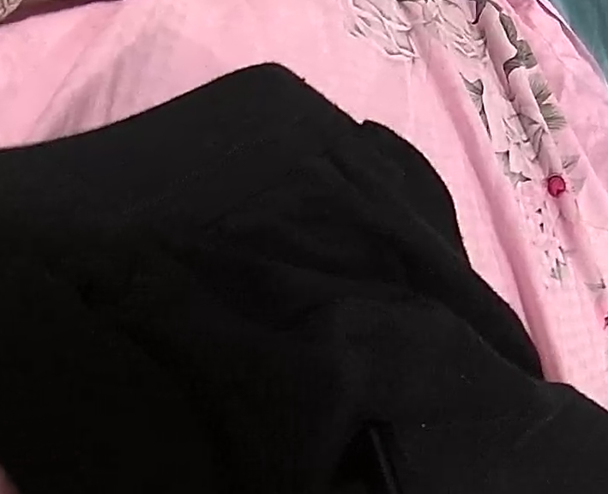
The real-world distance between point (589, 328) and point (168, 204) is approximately 259 millimetres.
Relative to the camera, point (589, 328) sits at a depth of 276 millimetres.
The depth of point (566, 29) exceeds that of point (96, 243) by 322 millimetres.
